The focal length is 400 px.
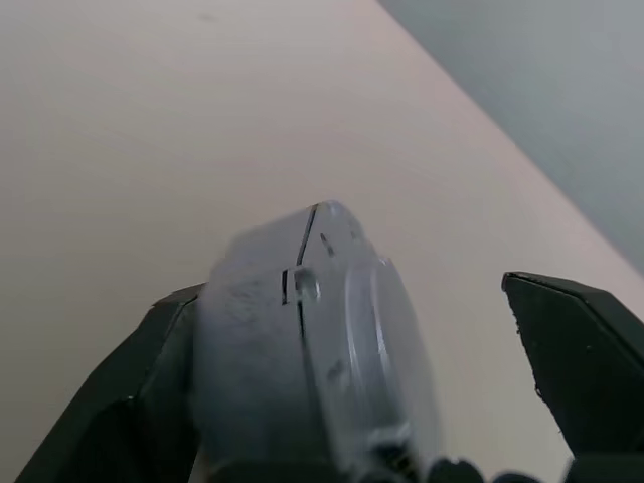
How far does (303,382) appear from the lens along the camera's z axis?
67mm

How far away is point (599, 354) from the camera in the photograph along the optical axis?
0.068 m

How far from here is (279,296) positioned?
7.6 cm

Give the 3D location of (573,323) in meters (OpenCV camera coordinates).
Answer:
(0.048, 0.015, 0.075)

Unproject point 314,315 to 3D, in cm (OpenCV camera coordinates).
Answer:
(-0.1, 1.3, 7.2)

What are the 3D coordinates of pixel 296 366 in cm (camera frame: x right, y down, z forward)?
(-0.4, 2.1, 6.8)

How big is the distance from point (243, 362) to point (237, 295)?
14 mm

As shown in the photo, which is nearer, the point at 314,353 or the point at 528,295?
the point at 314,353

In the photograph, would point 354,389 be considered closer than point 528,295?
Yes

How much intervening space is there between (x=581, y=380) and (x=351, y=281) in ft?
0.150

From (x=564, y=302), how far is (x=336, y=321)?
4.6cm

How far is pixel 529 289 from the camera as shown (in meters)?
0.092

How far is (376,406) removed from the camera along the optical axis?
2.59 inches

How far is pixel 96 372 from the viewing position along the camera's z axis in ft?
0.214

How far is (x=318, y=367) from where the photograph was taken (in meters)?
0.067

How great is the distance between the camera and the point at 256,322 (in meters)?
0.074

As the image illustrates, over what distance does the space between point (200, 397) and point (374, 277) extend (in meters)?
0.040

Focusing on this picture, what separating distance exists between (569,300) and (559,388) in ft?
0.059

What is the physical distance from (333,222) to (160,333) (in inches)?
1.70

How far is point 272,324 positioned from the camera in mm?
73
